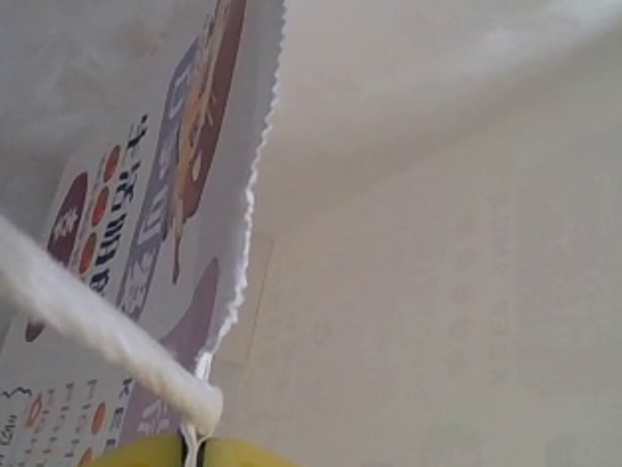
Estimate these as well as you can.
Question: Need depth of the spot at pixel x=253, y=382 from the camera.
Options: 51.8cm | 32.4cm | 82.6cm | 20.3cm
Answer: 32.4cm

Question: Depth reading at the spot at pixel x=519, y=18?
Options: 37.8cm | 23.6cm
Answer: 23.6cm

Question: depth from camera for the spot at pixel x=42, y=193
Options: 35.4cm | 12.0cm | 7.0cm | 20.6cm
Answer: 35.4cm

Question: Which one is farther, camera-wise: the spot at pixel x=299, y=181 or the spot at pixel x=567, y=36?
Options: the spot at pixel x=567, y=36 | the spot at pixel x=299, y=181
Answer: the spot at pixel x=299, y=181

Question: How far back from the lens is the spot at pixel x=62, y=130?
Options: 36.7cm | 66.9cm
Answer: 36.7cm

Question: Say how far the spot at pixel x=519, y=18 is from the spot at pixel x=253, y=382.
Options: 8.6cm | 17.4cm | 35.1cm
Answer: 17.4cm

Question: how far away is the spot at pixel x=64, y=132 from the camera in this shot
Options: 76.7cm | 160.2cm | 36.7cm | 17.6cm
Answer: 36.7cm

